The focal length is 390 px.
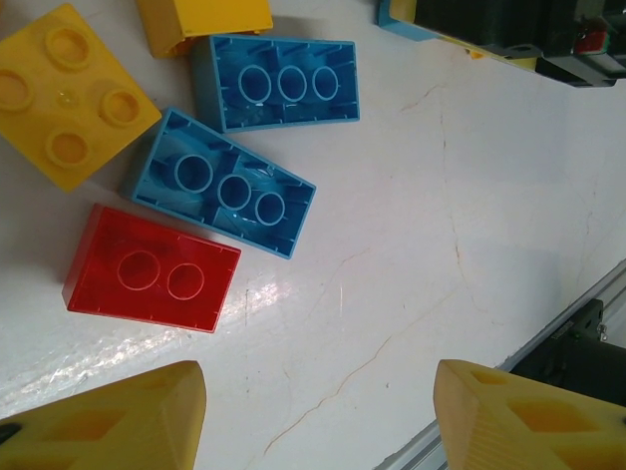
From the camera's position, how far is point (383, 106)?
207 millimetres

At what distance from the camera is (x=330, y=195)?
0.194 m

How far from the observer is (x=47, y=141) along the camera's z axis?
3.46 inches

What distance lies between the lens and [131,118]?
0.100 meters

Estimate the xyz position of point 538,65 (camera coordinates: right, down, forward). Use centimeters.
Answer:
(9.5, -7.2, 16.4)

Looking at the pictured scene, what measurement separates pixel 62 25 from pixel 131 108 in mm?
22

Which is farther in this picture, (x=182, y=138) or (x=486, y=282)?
(x=486, y=282)

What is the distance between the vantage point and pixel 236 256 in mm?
142

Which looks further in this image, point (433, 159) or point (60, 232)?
point (433, 159)

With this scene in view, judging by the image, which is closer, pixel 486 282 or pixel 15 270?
pixel 15 270

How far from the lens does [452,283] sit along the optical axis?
27.1 cm

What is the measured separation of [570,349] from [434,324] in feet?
0.722

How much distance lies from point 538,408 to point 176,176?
0.369 feet

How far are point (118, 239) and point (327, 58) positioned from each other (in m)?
0.106

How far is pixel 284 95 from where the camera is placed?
0.144 m

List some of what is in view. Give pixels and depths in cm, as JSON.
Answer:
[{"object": "red lego", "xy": [154, 267], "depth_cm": 12.6}]

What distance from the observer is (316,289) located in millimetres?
197

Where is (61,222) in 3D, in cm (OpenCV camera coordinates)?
(-8.2, -0.4, 12.7)
